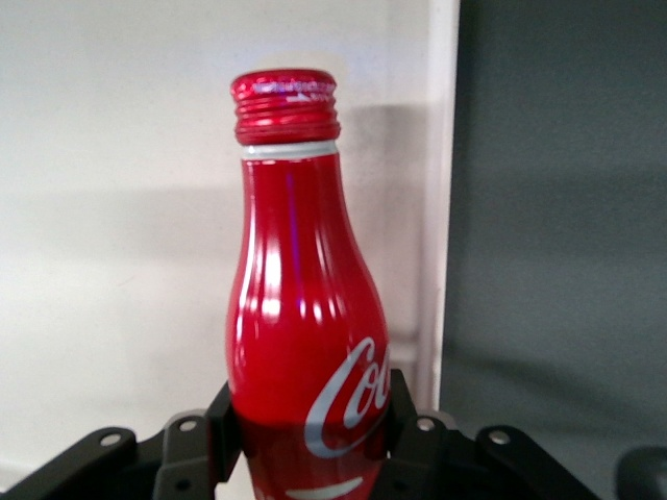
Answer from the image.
(1) From where the camera is, is point 151,47 the more distant one compared to point 120,431? Answer in JSON.
Solution: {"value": true}
(2) What is the distance between the camera and the bottle (centimetres)? Answer in JSON.
Solution: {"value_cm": 10.4}
(3) I wonder if point 65,353 is further away from the camera than point 389,190. Answer in JSON.
Solution: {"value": true}
